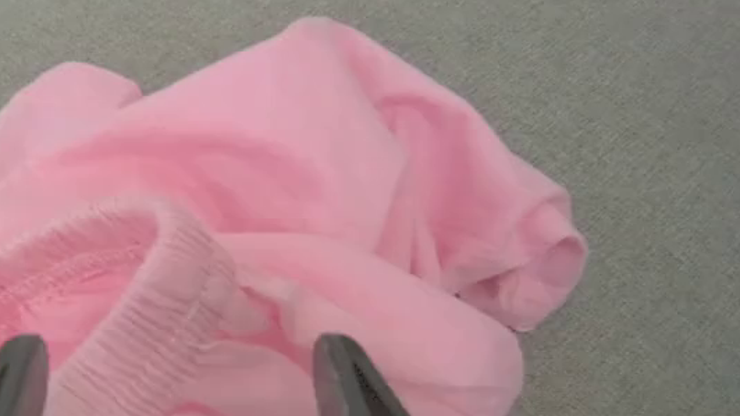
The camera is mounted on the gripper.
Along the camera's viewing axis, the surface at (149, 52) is 11.6 inches out.
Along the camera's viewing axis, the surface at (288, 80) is 7.6 inches out.
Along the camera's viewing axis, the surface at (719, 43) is 14.6 inches out.
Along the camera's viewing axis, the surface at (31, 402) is 3.2 inches out.
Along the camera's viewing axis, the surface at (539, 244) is 8.5 inches out.
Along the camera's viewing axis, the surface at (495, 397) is 6.6 inches out.
